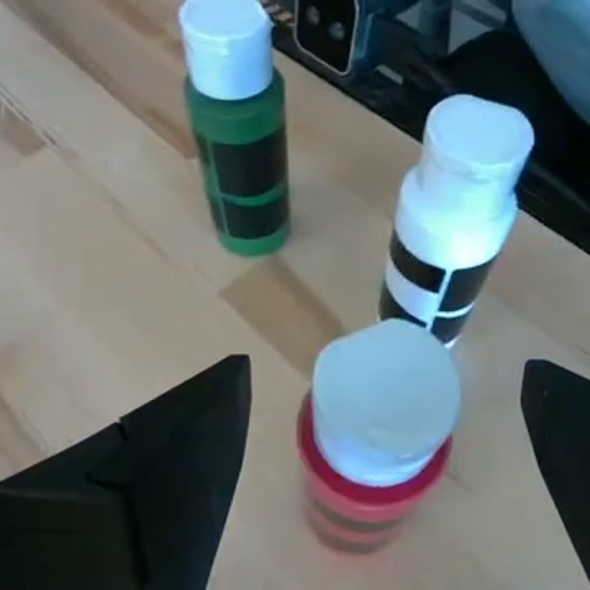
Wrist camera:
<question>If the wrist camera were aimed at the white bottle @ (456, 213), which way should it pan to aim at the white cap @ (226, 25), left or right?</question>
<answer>left</answer>
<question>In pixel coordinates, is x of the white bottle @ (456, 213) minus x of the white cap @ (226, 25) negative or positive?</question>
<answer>positive</answer>
